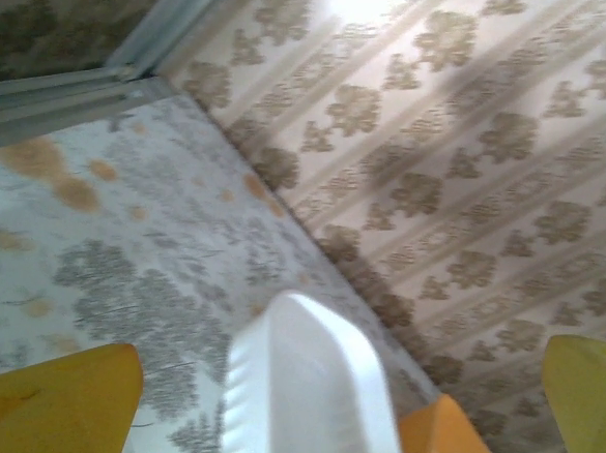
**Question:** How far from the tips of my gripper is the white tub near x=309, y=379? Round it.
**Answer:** 34 cm

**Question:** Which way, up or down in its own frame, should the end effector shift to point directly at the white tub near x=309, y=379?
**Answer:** down

